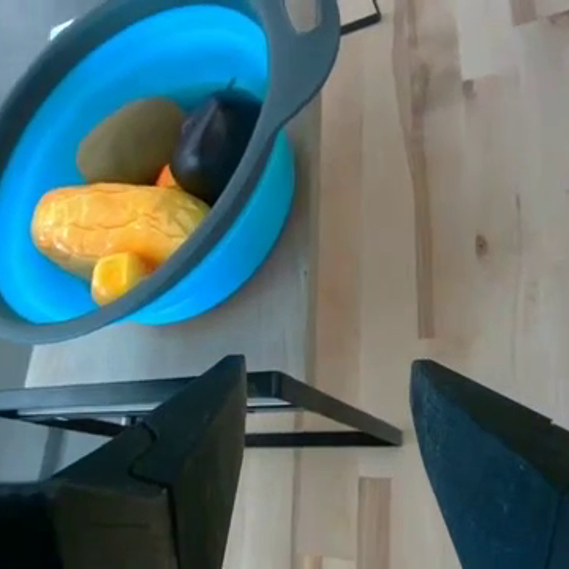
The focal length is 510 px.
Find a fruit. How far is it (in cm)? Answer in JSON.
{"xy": [220, 125], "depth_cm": 24.1}
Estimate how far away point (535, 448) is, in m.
0.067
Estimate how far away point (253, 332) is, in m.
0.254
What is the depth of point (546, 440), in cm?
7.0
